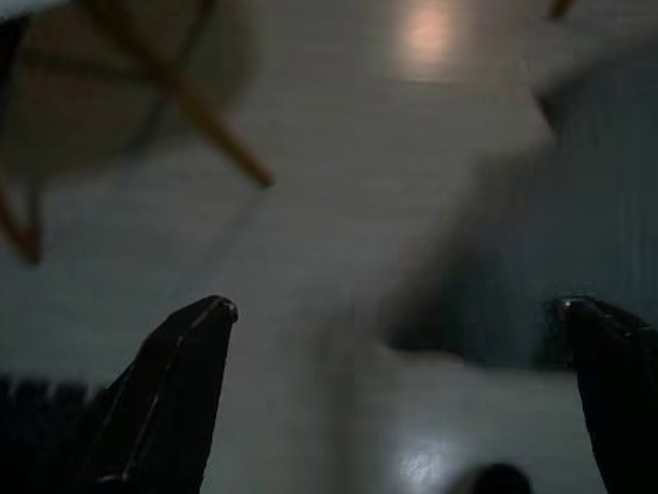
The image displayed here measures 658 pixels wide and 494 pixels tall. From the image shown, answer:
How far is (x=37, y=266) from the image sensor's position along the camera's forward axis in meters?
0.84

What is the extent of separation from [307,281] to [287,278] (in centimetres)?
2.9

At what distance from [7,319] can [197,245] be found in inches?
11.64

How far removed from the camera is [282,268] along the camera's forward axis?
2.630ft

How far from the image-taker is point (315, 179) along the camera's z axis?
0.84 m

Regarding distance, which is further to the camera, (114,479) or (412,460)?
(412,460)

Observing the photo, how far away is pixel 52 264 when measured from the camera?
0.84 meters

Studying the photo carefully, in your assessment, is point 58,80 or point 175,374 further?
point 58,80

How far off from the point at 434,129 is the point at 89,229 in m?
0.54

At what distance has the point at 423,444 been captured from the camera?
2.092ft

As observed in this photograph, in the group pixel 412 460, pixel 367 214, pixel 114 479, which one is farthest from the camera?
pixel 367 214

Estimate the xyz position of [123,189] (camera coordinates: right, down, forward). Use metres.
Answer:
(-0.313, -0.088, 0.866)

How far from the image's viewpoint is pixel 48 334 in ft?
2.67

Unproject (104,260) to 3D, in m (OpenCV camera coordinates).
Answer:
(-0.329, 0.020, 0.832)

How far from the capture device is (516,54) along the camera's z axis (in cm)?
86.5

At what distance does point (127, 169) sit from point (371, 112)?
385mm

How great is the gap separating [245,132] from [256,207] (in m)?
0.12

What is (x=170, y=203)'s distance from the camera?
85.6cm

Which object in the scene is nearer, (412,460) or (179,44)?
(412,460)

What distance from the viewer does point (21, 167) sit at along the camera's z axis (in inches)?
35.00

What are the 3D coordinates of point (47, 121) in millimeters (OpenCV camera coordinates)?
(-450, -201, 911)

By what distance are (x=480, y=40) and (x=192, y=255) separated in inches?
22.16

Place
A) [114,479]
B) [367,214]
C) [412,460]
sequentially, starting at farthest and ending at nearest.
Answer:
[367,214] → [412,460] → [114,479]
